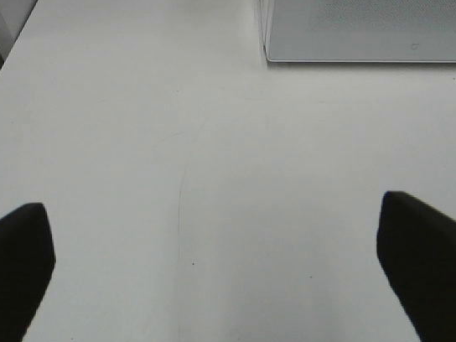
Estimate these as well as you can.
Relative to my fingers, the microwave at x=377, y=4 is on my right.
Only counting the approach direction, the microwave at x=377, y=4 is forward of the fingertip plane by 371 millimeters.
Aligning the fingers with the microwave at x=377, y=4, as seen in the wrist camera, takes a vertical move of 42 millimeters up.
